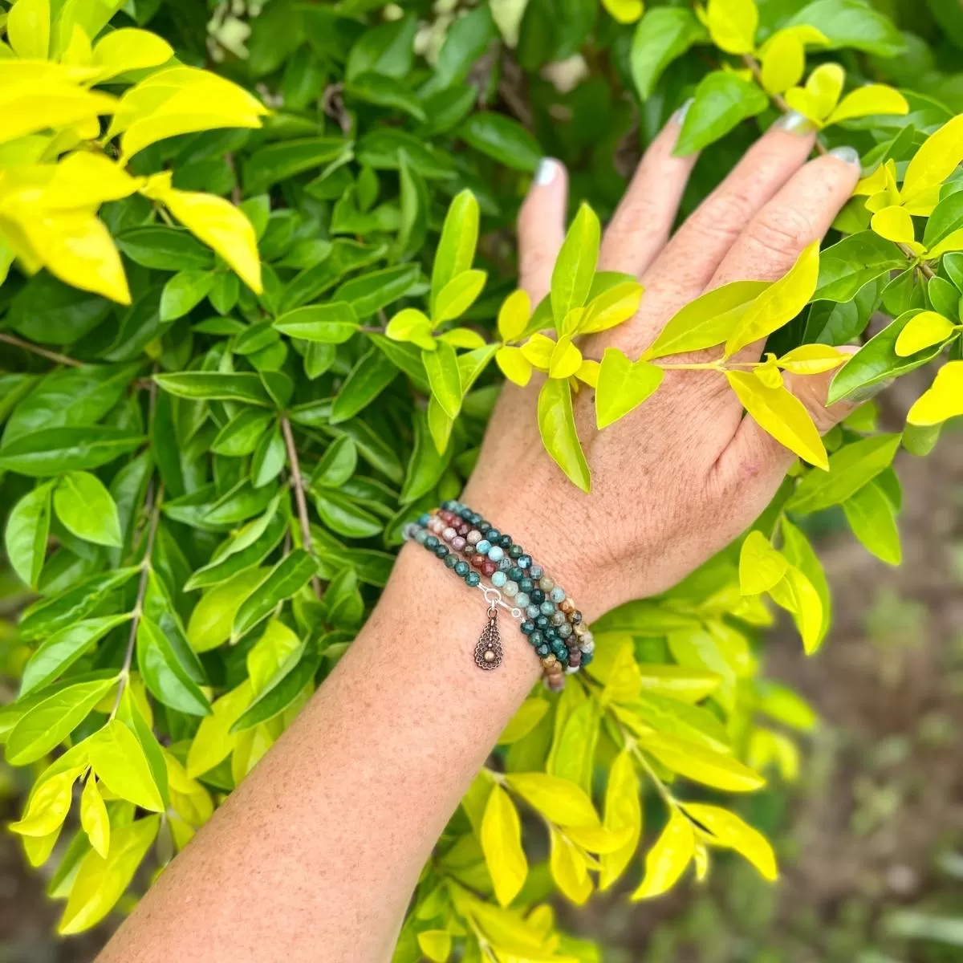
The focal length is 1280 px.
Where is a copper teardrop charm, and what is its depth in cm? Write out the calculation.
Position in the image: (489, 644)
Edge pixels: (486, 670), (493, 606)
Size in pixels = sqrt((493 - 486)^2 + (670 - 606)^2) = 64 px
Actual size: about 1.9 cm
Depth = focal length * actual size / size in pixels = 1280 * 1.9 / 64 = 38.0 cm
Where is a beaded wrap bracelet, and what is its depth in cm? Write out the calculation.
Position in the image: (514, 583)
Edge pixels: (433, 512), (579, 666)
Size in pixels = sqrt((579 - 433)^2 + (666 - 512)^2) = 212 px
Actual size: about 6.3 cm
Depth = focal length * actual size / size in pixels = 1280 * 6.3 / 212 = 38.0 cm
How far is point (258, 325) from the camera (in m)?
0.385
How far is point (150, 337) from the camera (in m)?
0.392
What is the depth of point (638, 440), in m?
0.376
